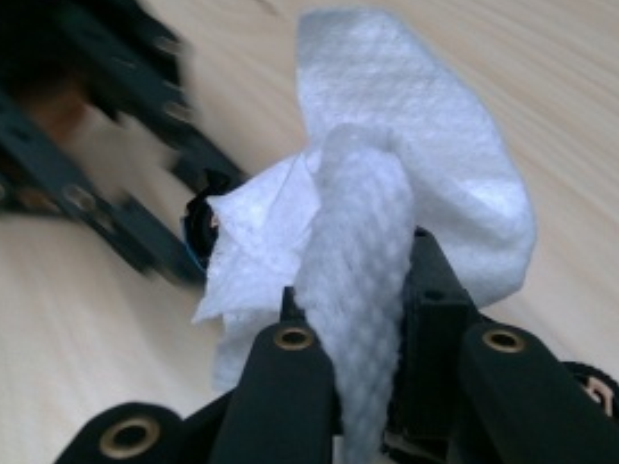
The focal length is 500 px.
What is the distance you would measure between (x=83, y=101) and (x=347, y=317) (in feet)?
0.53

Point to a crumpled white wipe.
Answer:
(408, 135)

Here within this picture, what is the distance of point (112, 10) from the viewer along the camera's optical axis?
0.16m

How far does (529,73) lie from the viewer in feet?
0.85

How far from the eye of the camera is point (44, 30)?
0.499 ft

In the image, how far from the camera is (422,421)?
0.252ft

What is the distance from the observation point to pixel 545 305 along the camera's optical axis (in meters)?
0.18

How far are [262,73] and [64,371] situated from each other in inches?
7.01

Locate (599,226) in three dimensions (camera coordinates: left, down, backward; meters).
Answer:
(-0.119, -0.002, -0.200)

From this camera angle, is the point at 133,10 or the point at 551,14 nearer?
the point at 133,10

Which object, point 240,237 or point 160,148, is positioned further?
point 160,148

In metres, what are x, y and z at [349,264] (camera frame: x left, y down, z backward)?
(-0.007, 0.005, -0.081)

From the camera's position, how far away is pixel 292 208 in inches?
3.99

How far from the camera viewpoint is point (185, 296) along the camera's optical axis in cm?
19.6

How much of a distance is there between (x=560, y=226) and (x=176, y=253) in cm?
15.3

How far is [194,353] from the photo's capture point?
0.596ft

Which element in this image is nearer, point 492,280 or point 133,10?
point 492,280

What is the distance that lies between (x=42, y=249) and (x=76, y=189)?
93 millimetres
